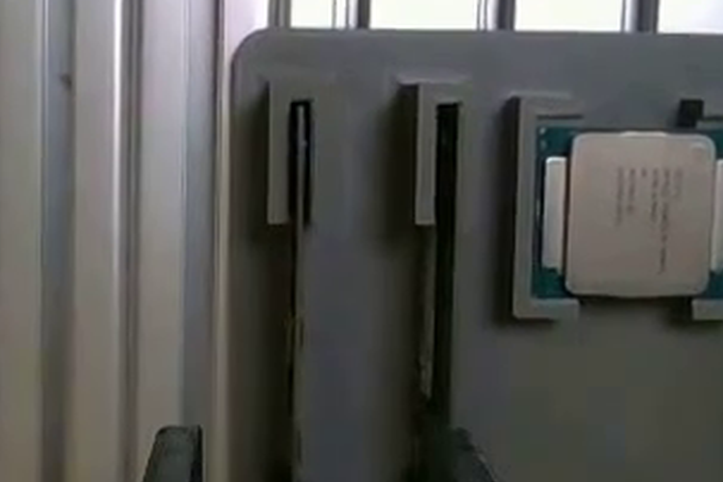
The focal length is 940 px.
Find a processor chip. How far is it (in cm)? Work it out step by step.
Position in the image: (638, 184)
Edges: (638, 298), (643, 133)
Apparent span = sqrt((643 - 638)^2 + (298 - 133)^2) = 165 px
Physical span: about 4.2 cm
Distance from the camera = focal length * physical span / apparent span = 940 * 4.2 / 165 = 23.9 cm
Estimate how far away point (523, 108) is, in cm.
24.0
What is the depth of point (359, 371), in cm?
25.7
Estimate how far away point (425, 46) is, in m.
0.25
